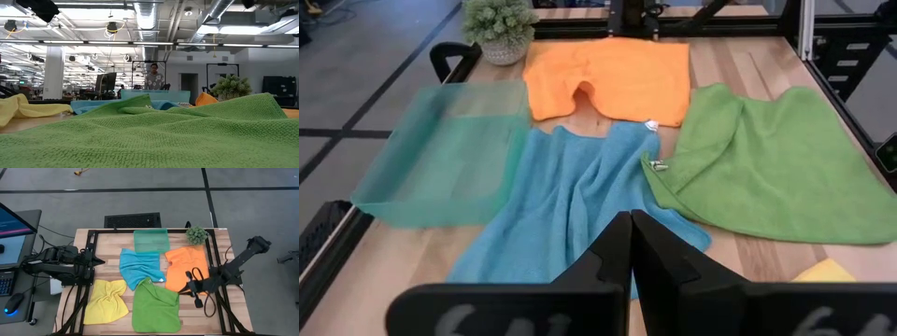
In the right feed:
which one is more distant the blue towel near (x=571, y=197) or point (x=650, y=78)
Point (x=650, y=78)

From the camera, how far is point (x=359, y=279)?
About 362mm

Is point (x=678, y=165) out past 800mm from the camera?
No

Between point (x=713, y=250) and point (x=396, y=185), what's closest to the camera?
Point (x=713, y=250)

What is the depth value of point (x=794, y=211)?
About 401mm

